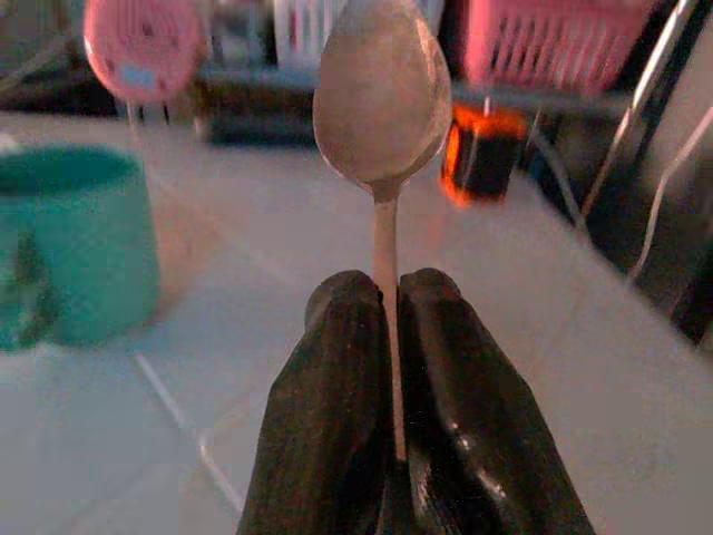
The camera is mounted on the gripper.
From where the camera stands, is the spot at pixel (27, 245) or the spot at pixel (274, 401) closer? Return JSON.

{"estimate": "spot at pixel (274, 401)"}

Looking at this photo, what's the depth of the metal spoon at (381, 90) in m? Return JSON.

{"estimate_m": 0.123}

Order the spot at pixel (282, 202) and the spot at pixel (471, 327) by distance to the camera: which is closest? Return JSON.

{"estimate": "spot at pixel (471, 327)"}

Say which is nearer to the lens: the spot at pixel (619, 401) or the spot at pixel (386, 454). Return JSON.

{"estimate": "spot at pixel (386, 454)"}

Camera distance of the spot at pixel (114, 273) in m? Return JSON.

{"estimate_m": 0.216}

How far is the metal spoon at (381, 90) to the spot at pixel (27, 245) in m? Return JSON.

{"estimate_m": 0.164}

